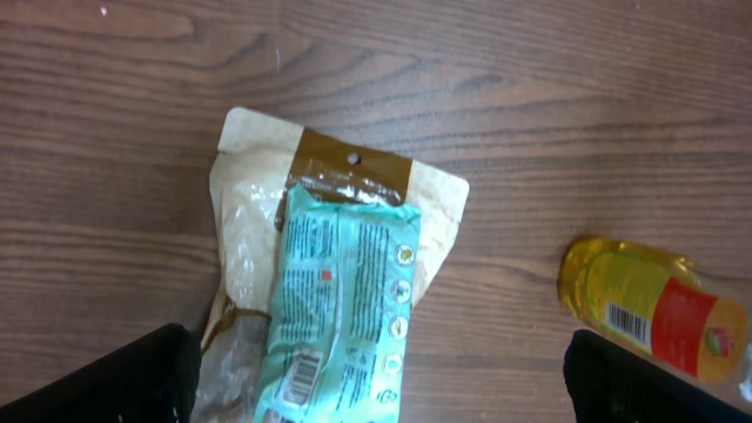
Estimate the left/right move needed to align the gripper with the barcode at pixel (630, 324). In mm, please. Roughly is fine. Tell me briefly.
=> From here, 151mm right.
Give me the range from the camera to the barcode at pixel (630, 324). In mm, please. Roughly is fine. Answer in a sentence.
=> Its depth is about 224mm.
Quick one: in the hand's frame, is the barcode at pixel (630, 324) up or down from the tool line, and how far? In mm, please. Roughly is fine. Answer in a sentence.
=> The up/down move of the end effector in its own frame that lines it up with the barcode at pixel (630, 324) is 86mm down.
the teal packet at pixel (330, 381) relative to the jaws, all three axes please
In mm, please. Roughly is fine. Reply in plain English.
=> To get to the teal packet: 23mm left, 93mm down and 68mm forward.
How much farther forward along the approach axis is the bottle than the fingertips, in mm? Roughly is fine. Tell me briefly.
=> Around 97mm forward.
